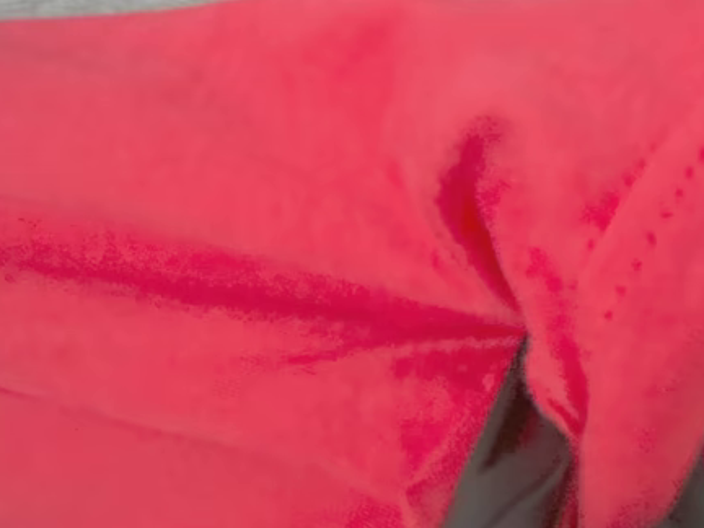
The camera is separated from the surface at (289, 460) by 0.152m.
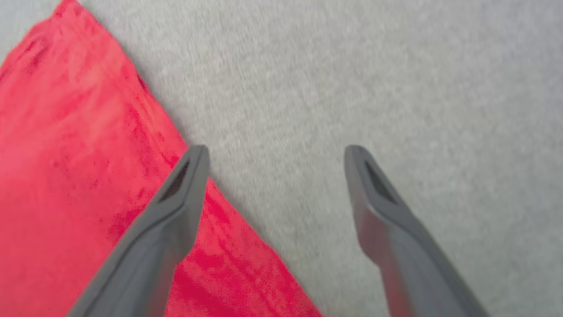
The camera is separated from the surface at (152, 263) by 0.069m.
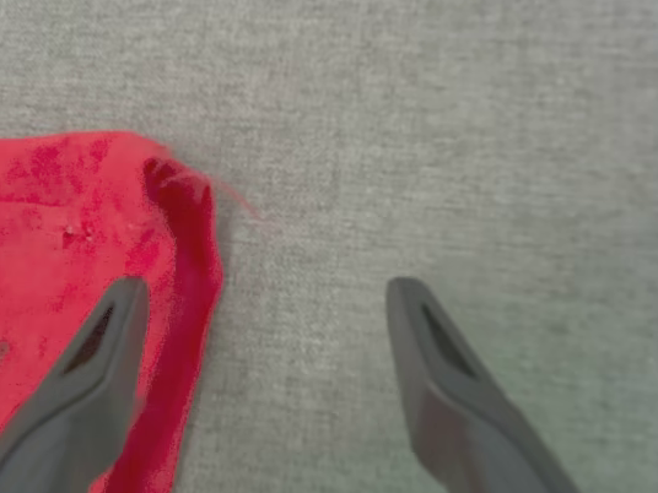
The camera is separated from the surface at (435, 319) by 0.094m.
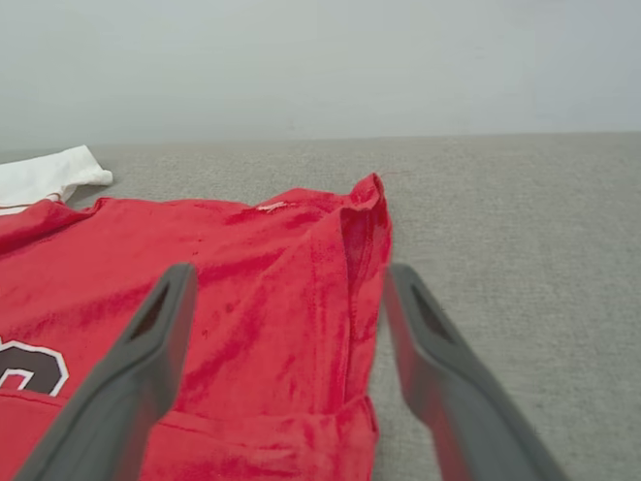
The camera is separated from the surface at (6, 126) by 0.649m.
